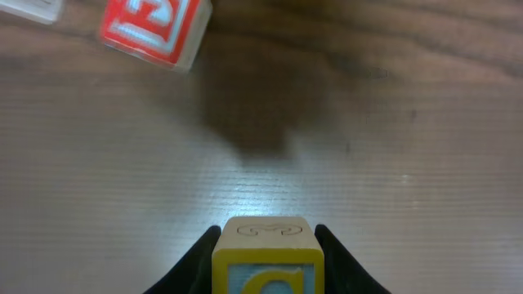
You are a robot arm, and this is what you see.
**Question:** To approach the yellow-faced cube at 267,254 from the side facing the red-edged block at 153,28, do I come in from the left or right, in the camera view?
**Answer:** left

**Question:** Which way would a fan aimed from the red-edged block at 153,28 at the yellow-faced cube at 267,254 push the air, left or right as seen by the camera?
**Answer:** right

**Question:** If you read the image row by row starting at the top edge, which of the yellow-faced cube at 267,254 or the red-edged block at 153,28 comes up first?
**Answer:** the red-edged block

